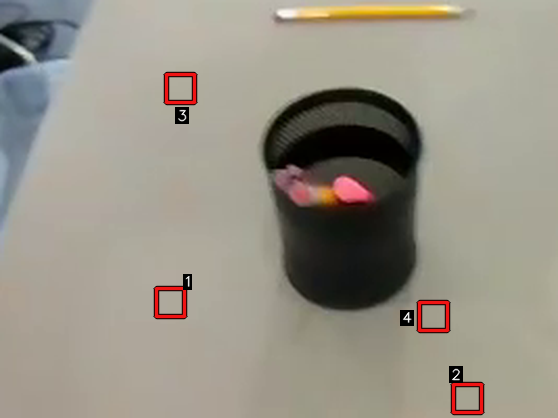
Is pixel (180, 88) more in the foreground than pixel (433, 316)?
nope
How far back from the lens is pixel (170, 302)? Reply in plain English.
The z-distance from the camera to pixel (170, 302) is 45.7 cm.
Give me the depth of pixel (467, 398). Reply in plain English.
The camera's distance to pixel (467, 398) comes out to 39.4 cm.
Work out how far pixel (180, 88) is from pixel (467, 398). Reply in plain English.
Going straight from pixel (180, 88) to pixel (467, 398) covers 31.8 cm.
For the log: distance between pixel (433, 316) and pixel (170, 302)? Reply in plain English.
The Euclidean distance from pixel (433, 316) to pixel (170, 302) measures 15.9 cm.
